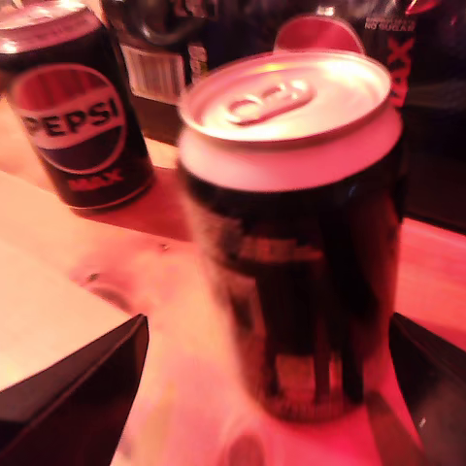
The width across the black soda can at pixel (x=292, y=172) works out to 0.058 m.
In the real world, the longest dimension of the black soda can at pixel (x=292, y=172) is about 0.124 m.
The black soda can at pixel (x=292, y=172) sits 0.099 m from the camera.
